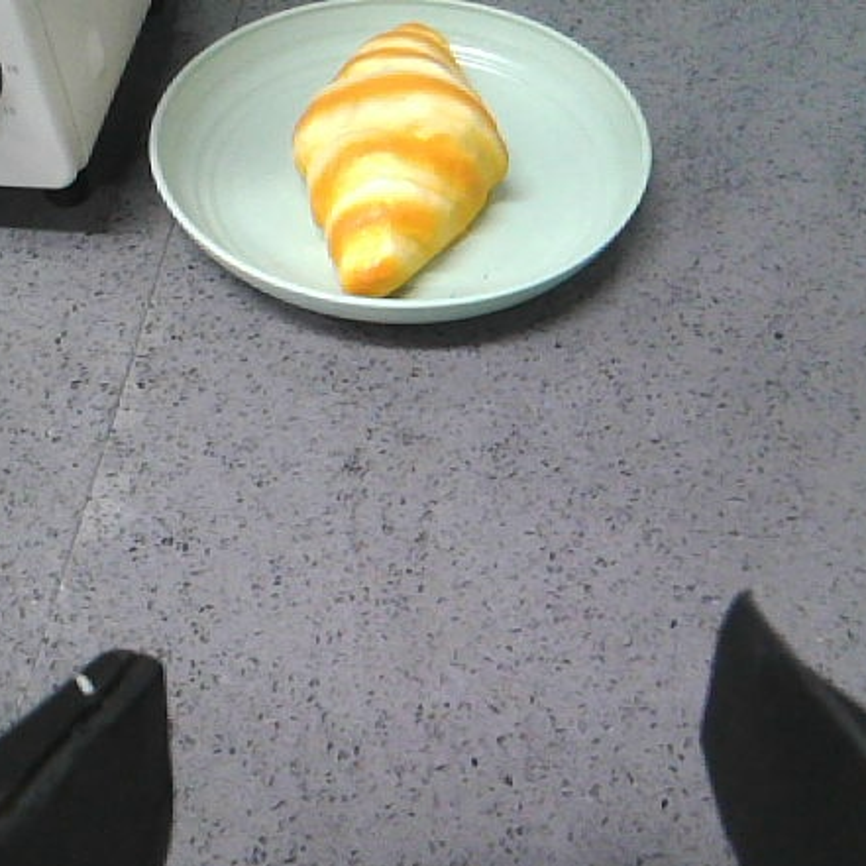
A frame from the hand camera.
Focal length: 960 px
[request] Given that the bread won't move, must the plate at column 572, row 126 go left or right to reach it?
[reply] Left.
[request] From this view, does the bread appear wider than 0.18 metres?
[reply] No.
